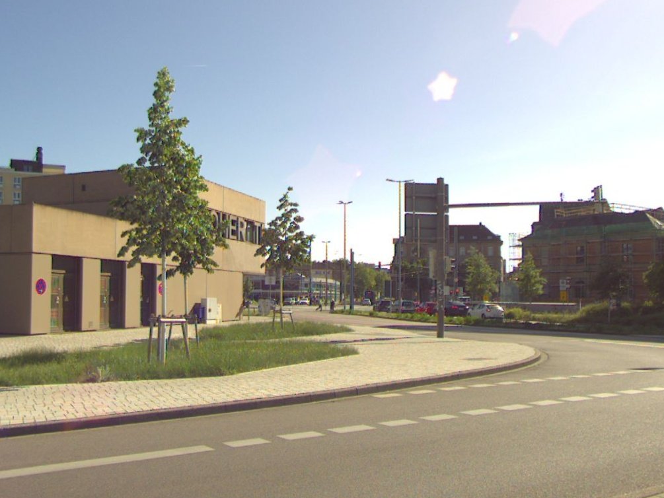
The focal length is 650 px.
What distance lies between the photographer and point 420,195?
27.5m

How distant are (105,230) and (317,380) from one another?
18.5 m

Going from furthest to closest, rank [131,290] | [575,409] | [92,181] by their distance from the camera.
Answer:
[92,181] > [131,290] > [575,409]

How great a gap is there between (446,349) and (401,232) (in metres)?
10.3

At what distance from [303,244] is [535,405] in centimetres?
1849

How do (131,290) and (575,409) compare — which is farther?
(131,290)

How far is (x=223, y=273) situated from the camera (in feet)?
122

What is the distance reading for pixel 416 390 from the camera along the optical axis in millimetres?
10077

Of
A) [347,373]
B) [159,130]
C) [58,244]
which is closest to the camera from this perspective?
[347,373]

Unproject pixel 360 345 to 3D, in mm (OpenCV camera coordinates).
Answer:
(773, 2690, 19084)

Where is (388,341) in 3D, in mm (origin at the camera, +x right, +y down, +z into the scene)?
(1694, 2757, 20517)

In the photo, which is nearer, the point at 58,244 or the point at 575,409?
the point at 575,409

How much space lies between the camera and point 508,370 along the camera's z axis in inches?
521

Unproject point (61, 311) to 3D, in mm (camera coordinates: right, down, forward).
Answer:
(-10508, 2317, 24057)

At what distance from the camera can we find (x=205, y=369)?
12.0m

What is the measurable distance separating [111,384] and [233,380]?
1981mm

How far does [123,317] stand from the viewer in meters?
27.3

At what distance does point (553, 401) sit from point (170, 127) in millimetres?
8814

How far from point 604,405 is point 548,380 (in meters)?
2.29

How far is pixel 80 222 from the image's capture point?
24706mm

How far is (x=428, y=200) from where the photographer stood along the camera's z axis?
27592 millimetres

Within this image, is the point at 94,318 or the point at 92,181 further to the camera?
the point at 92,181

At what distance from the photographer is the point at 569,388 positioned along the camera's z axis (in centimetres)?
1050
